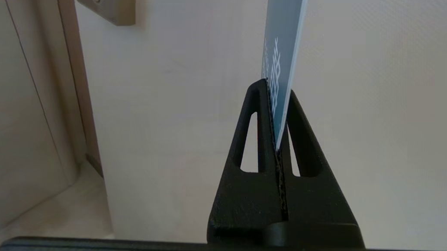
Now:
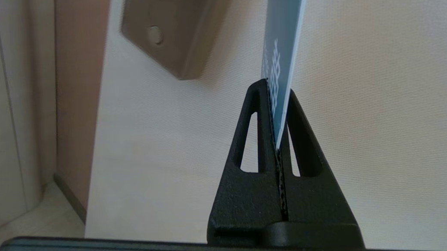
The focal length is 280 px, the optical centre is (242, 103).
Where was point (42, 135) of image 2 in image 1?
[69, 119]
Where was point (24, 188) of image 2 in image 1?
[62, 165]
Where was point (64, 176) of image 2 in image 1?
[94, 155]
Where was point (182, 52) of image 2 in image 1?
[111, 4]
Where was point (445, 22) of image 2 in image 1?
out of view
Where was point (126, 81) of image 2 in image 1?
[97, 42]
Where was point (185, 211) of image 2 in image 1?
[158, 139]
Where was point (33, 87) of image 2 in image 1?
[54, 76]
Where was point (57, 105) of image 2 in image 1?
[77, 92]
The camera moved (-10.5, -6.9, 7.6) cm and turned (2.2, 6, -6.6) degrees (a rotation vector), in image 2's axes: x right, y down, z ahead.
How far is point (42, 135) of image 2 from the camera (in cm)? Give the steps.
In image 1: (69, 119)
Lens distortion: small
Without the rotation = (69, 119) rotated by (-2.2, -6, 6.6) degrees = (24, 108)
Parallax in y = 108 - 135 = -27 px
Pixels from centre = 108 - 103 = 5 px
Depth = (focal length * move down - pixels from centre * move ahead) / parallax = (280 * (-6.9) - 5 * 7.6) / (-27) = (-1932 - 38) / (-27) = -1970 / (-27) = 73.0 cm
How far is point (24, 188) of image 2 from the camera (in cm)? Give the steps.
In image 1: (62, 165)
Lens distortion: small
Without the rotation = (62, 165) rotated by (-2.2, -6, 6.6) degrees = (8, 157)
Parallax in y = 157 - 188 = -31 px
Pixels from centre = 157 - 103 = 54 px
Depth = (focal length * move down - pixels from centre * move ahead) / parallax = (280 * (-6.9) - 54 * 7.6) / (-31) = (-1932 - 410.4) / (-31) = -2342.4 / (-31) = 75.6 cm
